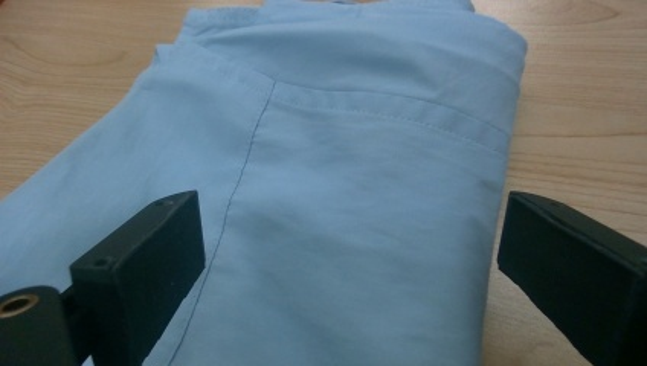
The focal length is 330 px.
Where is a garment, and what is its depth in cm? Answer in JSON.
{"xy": [344, 199], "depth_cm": 10.7}
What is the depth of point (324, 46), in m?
0.128
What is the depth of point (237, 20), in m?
0.150
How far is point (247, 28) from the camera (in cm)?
13.9
